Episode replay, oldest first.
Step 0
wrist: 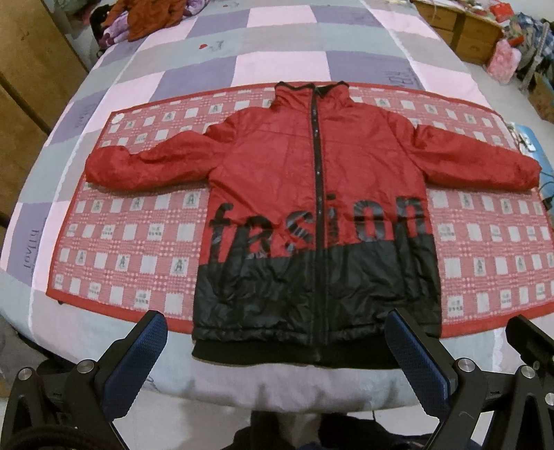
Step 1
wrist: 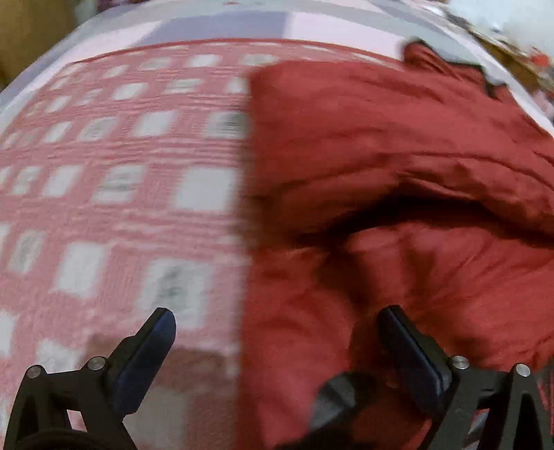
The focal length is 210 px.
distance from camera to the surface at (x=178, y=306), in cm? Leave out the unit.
10.7

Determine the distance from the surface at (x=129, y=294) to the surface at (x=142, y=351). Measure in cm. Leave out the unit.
5.2

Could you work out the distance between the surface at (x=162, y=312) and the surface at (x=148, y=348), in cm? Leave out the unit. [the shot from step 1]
2.1

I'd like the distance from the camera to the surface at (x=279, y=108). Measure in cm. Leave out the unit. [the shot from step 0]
52.5

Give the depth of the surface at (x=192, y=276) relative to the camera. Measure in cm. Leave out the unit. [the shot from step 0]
43.3

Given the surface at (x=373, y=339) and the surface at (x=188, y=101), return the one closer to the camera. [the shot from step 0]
surface at (x=373, y=339)

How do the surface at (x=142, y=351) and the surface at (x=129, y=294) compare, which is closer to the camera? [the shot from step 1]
surface at (x=142, y=351)

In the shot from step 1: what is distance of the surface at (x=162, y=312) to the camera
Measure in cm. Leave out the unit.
8.9

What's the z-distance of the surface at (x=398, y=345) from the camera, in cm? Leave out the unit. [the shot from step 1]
7.5

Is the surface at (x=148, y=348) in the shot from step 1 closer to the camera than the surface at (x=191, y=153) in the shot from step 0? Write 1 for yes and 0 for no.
1

